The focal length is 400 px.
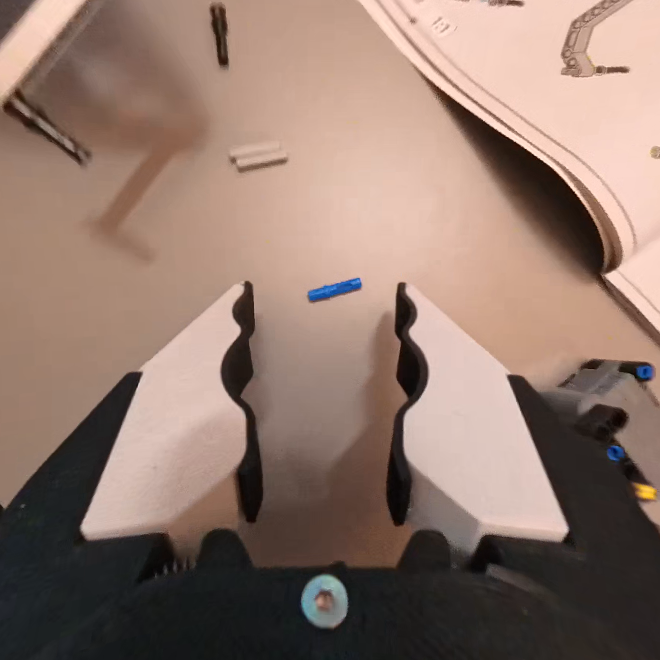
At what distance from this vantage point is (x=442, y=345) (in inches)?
3.95

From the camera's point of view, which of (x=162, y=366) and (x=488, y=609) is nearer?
(x=488, y=609)

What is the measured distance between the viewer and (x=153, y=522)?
62mm

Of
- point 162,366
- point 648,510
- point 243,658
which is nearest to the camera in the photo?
point 243,658

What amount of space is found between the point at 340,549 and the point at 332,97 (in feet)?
0.664

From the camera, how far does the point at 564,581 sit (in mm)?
56

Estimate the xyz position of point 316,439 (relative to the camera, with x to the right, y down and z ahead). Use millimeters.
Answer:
(-6, 48, 179)

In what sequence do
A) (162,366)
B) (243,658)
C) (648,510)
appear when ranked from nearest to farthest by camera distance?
(243,658)
(162,366)
(648,510)

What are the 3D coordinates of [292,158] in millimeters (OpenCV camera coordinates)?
(-17, -79, 182)

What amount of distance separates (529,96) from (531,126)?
0.015 meters

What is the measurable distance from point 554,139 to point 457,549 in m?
0.153

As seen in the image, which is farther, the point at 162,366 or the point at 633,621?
the point at 162,366

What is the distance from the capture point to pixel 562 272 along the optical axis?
17.5 cm

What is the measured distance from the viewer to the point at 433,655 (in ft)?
0.152

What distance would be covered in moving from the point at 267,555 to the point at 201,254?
0.452 ft

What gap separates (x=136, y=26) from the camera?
7.34 inches

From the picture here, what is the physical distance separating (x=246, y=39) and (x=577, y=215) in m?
0.170

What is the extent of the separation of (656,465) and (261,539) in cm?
15.7

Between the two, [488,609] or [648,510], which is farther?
[648,510]

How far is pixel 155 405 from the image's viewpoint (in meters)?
0.082

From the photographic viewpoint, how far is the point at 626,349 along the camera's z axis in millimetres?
173

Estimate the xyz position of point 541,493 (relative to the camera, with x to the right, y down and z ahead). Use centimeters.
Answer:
(3.5, 2.7, 6.7)

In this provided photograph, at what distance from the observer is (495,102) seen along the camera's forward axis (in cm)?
16.5
